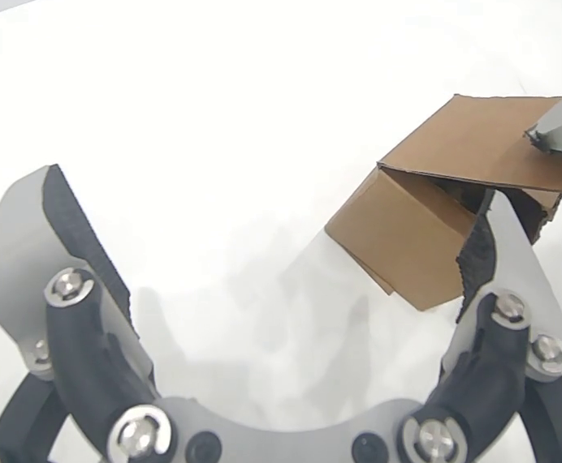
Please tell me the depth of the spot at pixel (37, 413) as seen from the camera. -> 82 millimetres
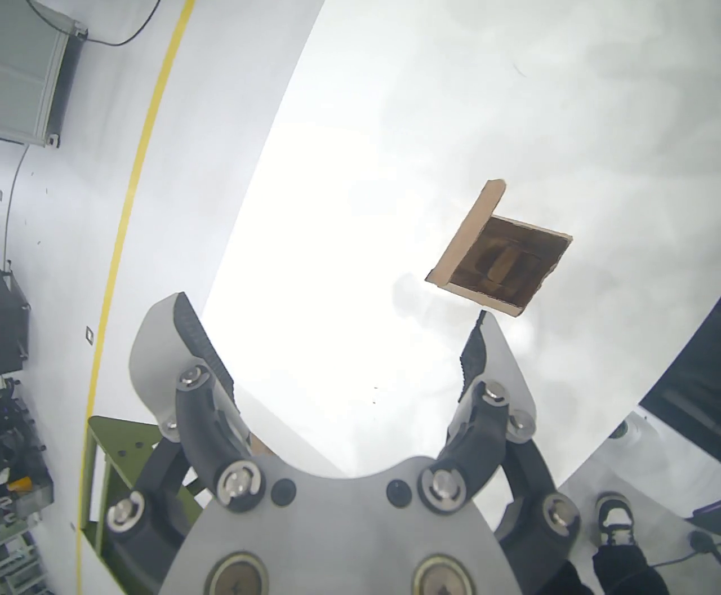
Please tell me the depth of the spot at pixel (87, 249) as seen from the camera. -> 1894 millimetres
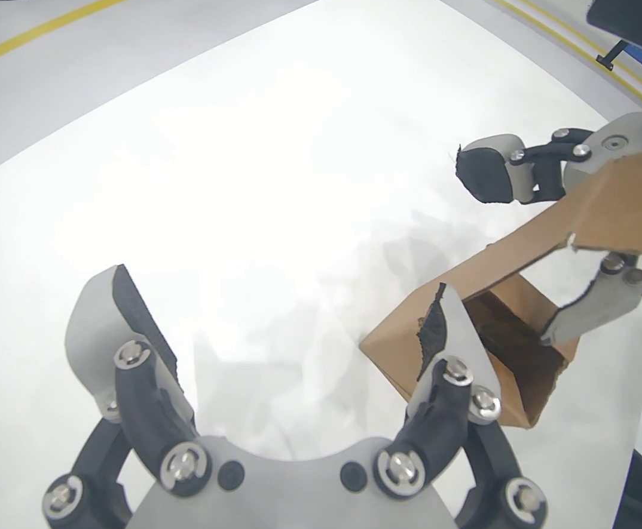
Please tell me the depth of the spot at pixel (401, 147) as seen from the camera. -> 327 millimetres
